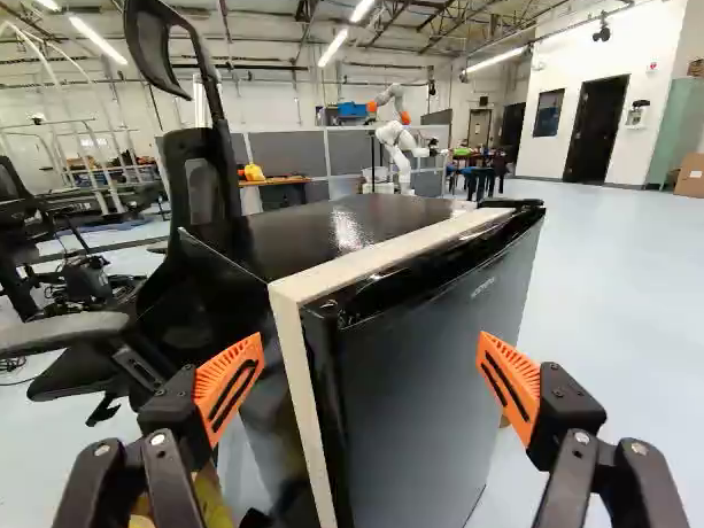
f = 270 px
### The spot at [552, 74] or the spot at [490, 203], farther from camera? Answer in a sentence.
Between the spot at [490, 203] and the spot at [552, 74], the one that lies farther from the camera is the spot at [552, 74].

### Is the camera more than 400 centimeters away from the spot at [392, 171]?
no

### i need the depth for the spot at [550, 448]
(Unit: cm) A rough figure will do. Tell me briefly.
The depth of the spot at [550, 448] is 10 centimeters.

### Work out whether the spot at [152, 413] or the spot at [459, 56] is the more distant one. Answer in a sentence.
From the camera's viewpoint, the farther of the spot at [152, 413] and the spot at [459, 56] is the spot at [459, 56].

### What's the straight distance from the spot at [552, 74] over to the spot at [392, 171], in cm? A rough figure will do. Answer in a sentence.
The spot at [552, 74] and the spot at [392, 171] are 572 centimeters apart.

### For this image, determine the depth of the spot at [172, 419]. (Unit: cm) A rough figure will do. Answer in a sentence.
The range from the camera to the spot at [172, 419] is 11 centimeters.

